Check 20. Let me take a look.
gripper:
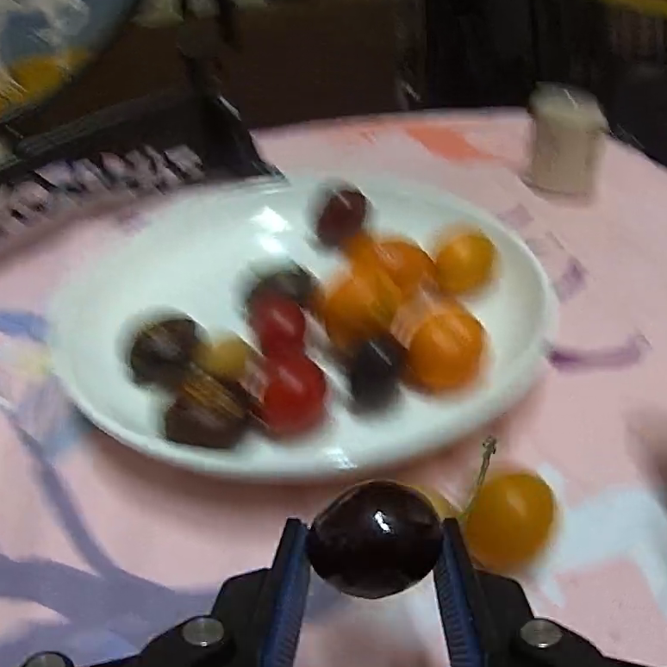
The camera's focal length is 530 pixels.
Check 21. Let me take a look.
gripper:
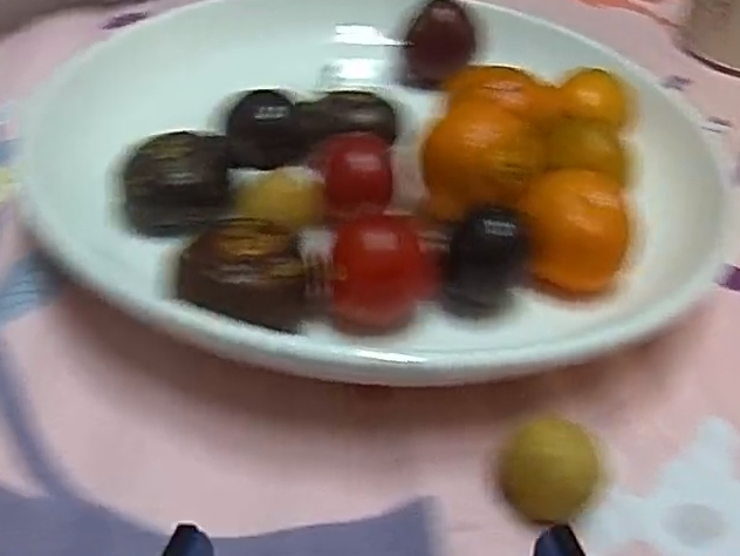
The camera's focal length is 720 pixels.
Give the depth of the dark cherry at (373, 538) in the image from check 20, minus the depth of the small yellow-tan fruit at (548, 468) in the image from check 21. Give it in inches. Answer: -1.9
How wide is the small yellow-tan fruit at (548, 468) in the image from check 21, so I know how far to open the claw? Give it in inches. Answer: 1.0
